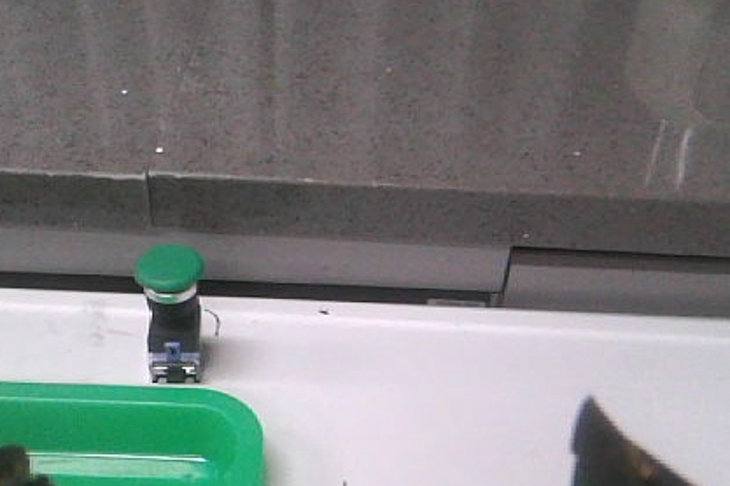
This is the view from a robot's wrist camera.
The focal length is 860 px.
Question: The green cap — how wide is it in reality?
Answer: The green cap: about 3.7 centimeters.

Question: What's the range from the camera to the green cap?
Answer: About 47.7 centimeters from the camera.

